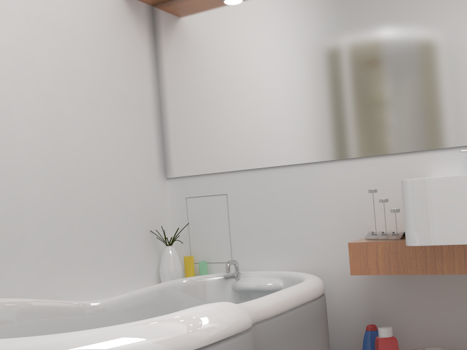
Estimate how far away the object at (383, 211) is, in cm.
231.6
